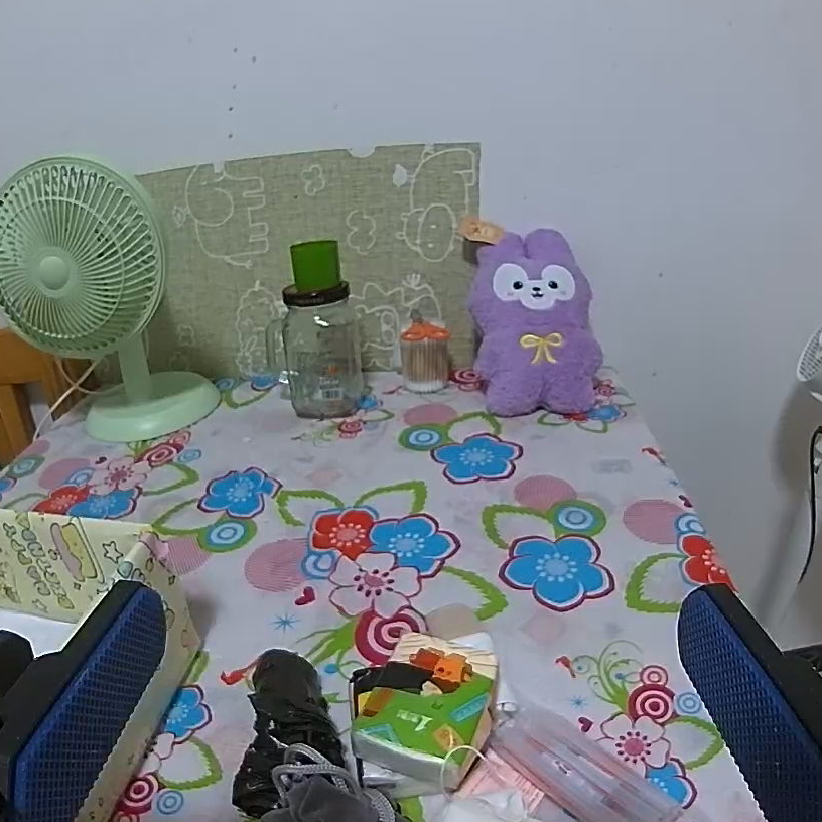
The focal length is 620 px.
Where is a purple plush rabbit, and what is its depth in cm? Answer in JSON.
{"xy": [534, 341], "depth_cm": 64.4}
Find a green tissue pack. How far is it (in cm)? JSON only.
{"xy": [421, 714], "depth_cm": 26.3}
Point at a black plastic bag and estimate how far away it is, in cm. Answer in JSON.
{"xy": [280, 719], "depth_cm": 27.1}
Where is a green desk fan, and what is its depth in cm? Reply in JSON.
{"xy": [79, 296], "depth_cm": 54.4}
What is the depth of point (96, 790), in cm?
23.2
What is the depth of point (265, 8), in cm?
62.2
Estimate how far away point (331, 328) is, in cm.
65.0
